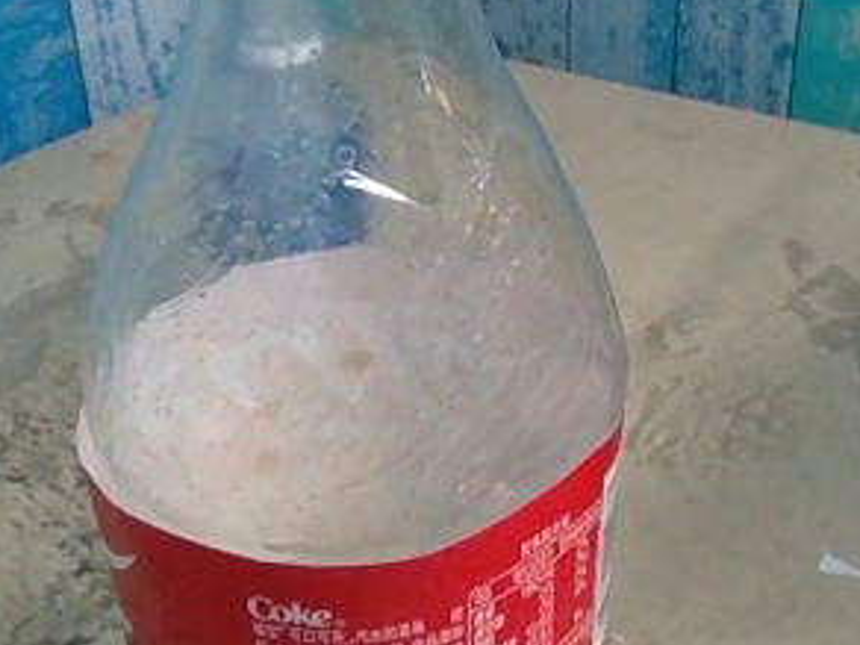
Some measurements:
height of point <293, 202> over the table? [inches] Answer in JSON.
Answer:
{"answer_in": 8.0}
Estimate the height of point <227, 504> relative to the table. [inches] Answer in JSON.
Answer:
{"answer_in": 6.8}
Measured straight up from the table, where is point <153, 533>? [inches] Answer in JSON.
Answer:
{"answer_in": 6.6}
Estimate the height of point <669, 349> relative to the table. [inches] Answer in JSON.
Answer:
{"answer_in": 0.0}
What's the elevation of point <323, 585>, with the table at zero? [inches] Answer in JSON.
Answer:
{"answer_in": 6.5}
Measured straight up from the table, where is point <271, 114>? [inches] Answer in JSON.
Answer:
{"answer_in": 8.3}
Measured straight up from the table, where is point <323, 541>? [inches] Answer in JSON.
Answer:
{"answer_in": 6.7}
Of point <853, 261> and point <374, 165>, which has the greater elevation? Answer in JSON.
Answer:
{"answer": "point <374, 165>"}
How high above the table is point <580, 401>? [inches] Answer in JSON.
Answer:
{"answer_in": 6.9}
